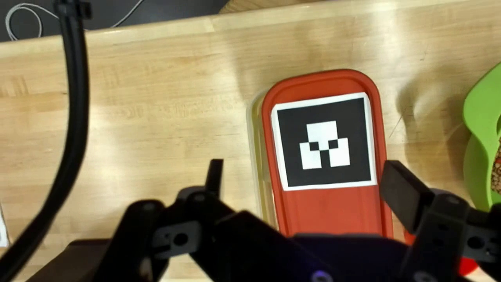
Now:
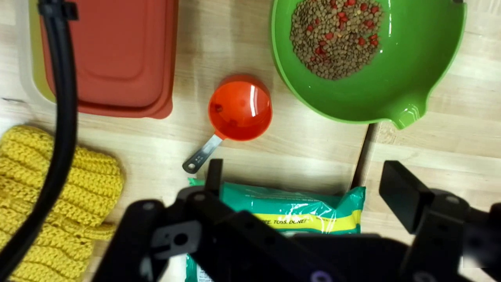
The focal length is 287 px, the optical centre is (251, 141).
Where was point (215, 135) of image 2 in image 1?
hidden
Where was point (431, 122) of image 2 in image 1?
out of view
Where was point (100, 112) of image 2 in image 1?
out of view
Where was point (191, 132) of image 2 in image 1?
hidden
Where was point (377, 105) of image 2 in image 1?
out of view
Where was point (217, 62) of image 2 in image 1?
hidden
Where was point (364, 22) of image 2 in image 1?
out of view
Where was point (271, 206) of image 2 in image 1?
out of view
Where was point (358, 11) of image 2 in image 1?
out of view
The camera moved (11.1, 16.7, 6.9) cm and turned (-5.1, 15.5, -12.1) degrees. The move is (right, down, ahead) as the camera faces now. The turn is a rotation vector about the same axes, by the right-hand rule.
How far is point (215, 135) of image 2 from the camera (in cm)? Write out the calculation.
Match in image 1: hidden, so can't triangulate
Depth by eye ~ 35.8 cm
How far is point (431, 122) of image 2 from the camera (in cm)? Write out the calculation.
Match in image 1: out of view, so can't triangulate
Depth by eye ~ 39.4 cm
